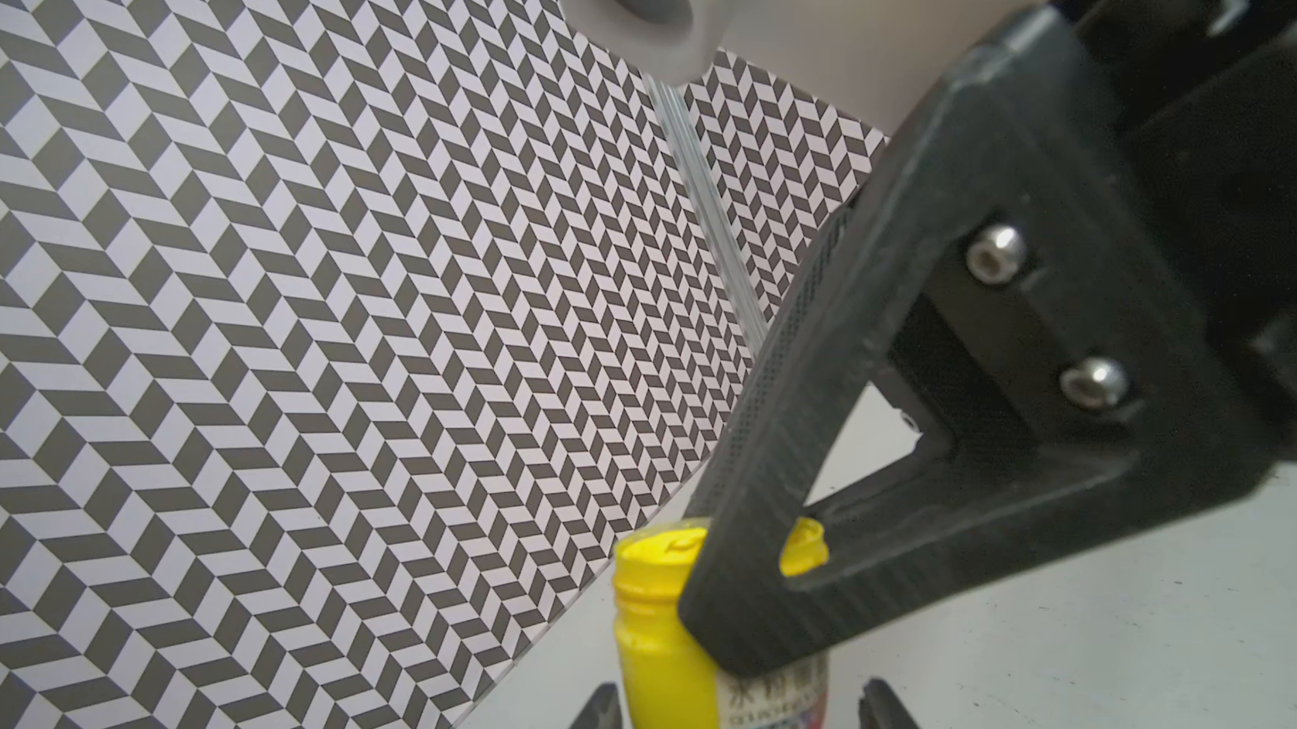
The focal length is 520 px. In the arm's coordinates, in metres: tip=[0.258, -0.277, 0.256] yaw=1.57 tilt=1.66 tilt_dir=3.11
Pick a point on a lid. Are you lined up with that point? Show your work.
Lid: pixel (657, 552)
Where the gripper would land, going straight down: (718, 694)
Gap right in the image ≈ 0.003 m
Gap up in the image ≈ 0.001 m
Image right, in the arm's axes = (cos(yaw), sin(yaw)) = (cos(1.57), sin(1.57)) = (0.001, 1.000)
Image up, in the arm's axes = (-sin(yaw), cos(yaw)) = (-1.000, 0.001)
Move = gap right × image right + gap up × image up = 0.003 × (0.001, 1.000) + 0.001 × (-1.000, 0.001) = (-0.001, 0.003) m
New position = tip + move = (0.258, -0.277) + (-0.001, 0.003) = (0.257, -0.274) m
Length of the move = √((-0.001)² + 0.003²) = 0.003 m
Lined up (within 0.02 m)? 0.003 < 0.02, so yes
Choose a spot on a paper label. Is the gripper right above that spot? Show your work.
Paper label: pixel (771, 710)
Where the gripper would land, going straight down: (718, 694)
Gap right in the image ≈ 0.011 m
Gap up in the image ≈ -0.010 m
Image right, in the arm's axes = (cos(yaw), sin(yaw)) = (cos(1.57), sin(1.57)) = (0.001, 1.000)
Image up, in the arm's axes = (-sin(yaw), cos(yaw)) = (-1.000, 0.001)
Move = gap right × image right + gap up × image up = 0.011 × (0.001, 1.000) + (-0.010) × (-1.000, 0.001) = (0.010, 0.011) m
New position = tip + move = (0.258, -0.277) + (0.010, 0.011) = (0.268, -0.266) m
Length of the move = √(0.010² + 0.011²) = 0.015 m
Lined up (within 0.02 m)? 0.015 < 0.02, so yes
